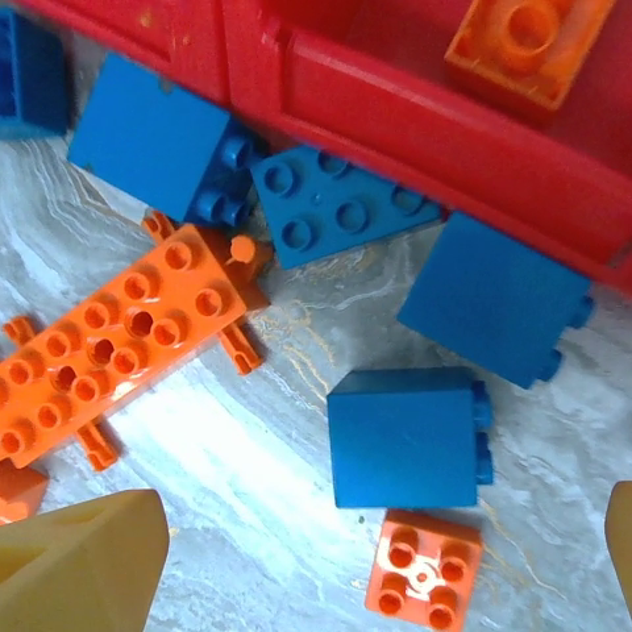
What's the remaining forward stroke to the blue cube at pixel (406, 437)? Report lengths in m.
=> About 0.039 metres
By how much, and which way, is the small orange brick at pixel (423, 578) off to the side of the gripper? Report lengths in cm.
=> Right: 1.2 centimetres
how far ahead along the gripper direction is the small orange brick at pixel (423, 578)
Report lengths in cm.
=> About 4.0 centimetres
